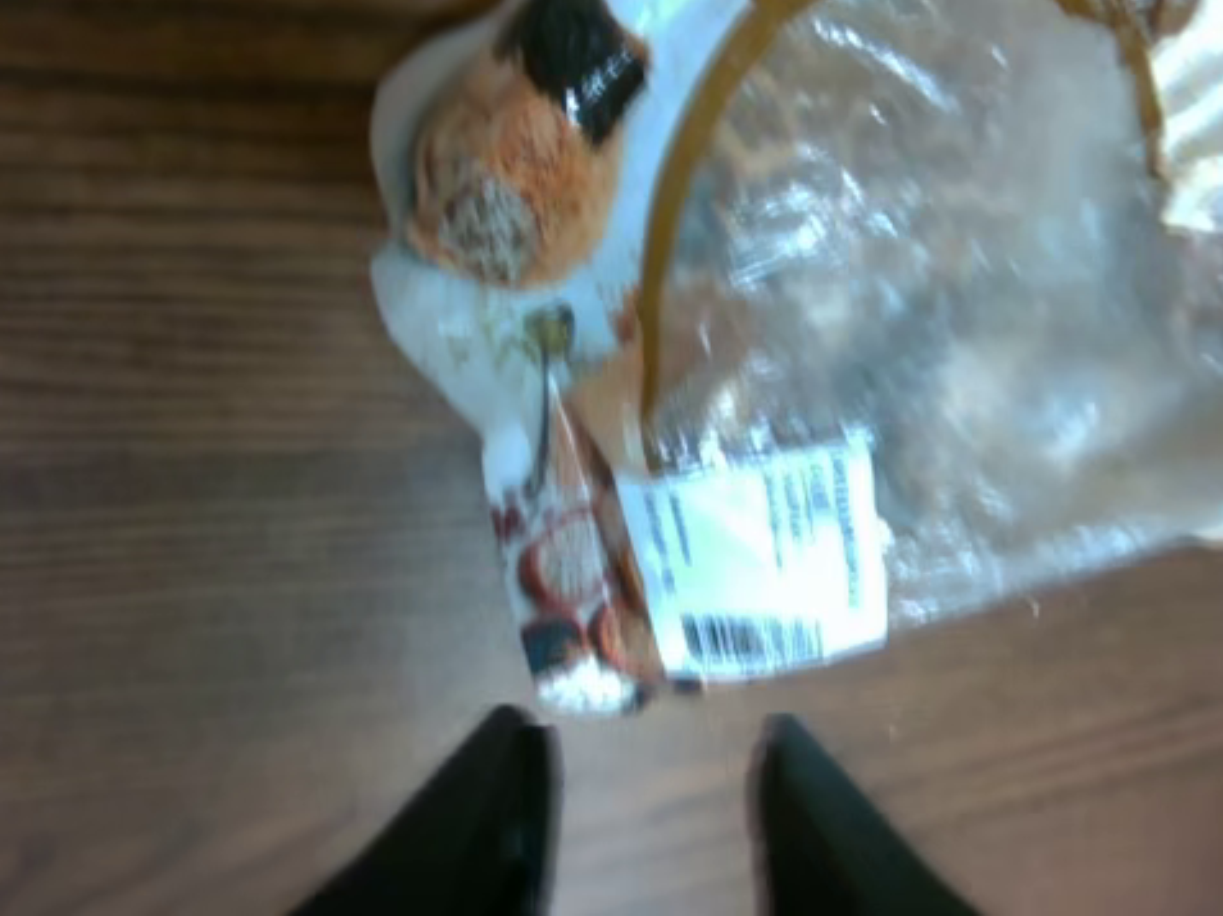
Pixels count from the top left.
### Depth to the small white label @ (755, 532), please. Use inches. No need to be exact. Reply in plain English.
The distance from the camera to the small white label @ (755, 532) is 5in.

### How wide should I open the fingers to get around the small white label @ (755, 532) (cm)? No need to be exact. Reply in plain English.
The real-world width of the small white label @ (755, 532) is close to 4cm.

